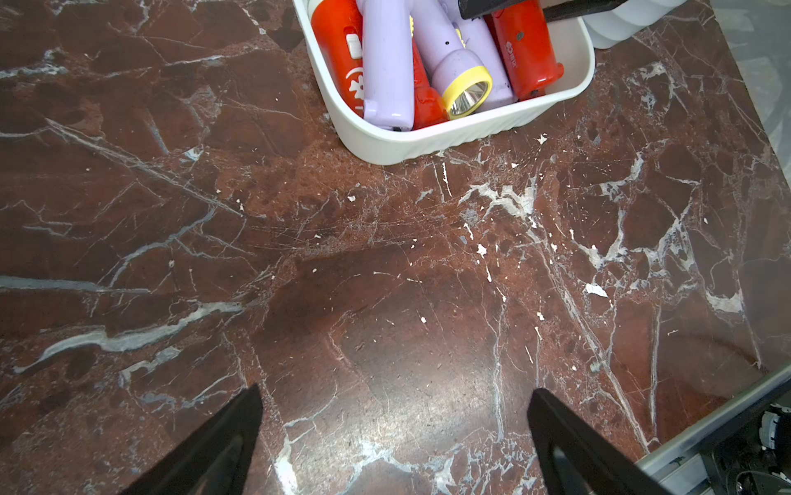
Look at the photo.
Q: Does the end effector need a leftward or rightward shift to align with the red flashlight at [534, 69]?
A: right
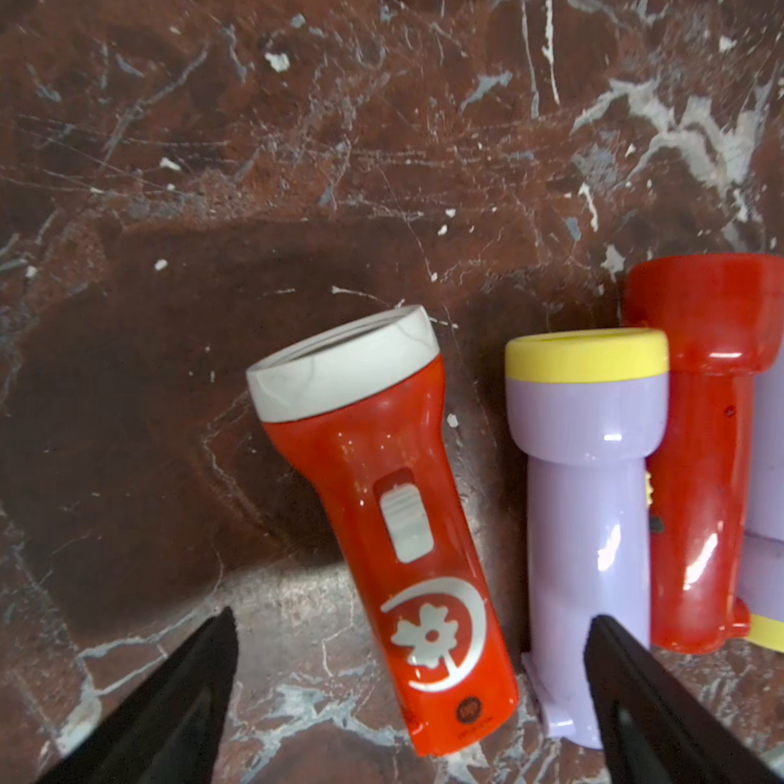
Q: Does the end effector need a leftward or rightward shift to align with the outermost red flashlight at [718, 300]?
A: right
